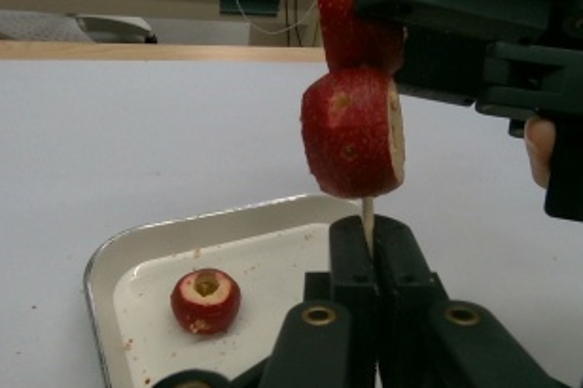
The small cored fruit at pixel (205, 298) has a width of 2.8 centimeters.
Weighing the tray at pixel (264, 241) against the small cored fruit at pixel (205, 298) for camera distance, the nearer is the small cored fruit.
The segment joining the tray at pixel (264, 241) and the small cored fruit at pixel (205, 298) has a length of 6.4 centimeters.
